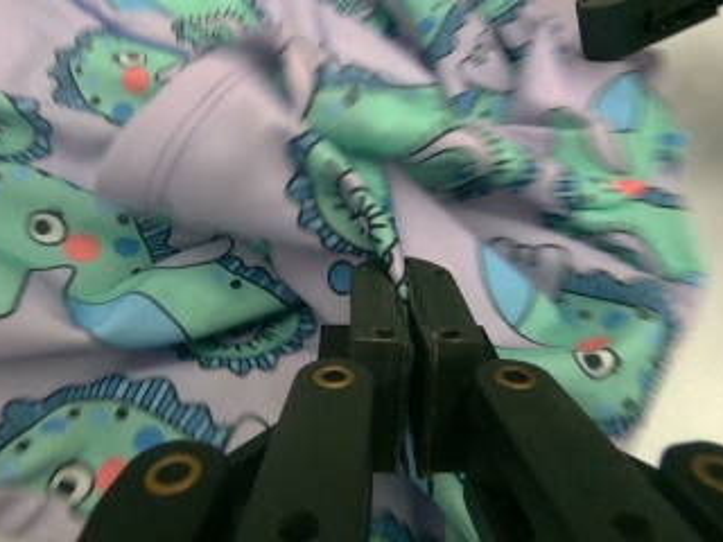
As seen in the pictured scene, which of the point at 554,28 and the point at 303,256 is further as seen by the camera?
the point at 554,28

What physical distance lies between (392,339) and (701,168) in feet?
0.69

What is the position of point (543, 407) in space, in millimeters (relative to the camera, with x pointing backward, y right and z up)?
(-65, 24, -18)

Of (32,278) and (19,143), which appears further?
(19,143)

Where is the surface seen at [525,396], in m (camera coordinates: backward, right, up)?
(-0.068, 0.022, -0.017)

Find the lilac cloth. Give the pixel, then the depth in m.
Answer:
(206, 170), 0.104 m

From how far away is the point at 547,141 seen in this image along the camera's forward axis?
16.1 centimetres

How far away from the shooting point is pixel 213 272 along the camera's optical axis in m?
0.12

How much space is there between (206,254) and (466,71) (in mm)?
121

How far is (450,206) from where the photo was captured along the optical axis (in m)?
0.14

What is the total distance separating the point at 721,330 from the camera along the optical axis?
17.9cm

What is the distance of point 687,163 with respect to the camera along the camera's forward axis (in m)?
0.22

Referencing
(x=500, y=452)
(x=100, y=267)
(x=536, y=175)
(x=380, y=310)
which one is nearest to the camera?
(x=500, y=452)

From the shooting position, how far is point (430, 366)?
78 mm

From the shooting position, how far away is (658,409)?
15.7 cm

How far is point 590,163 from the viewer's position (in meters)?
0.16

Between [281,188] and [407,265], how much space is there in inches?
1.30

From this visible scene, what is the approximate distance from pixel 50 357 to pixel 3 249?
2.9cm
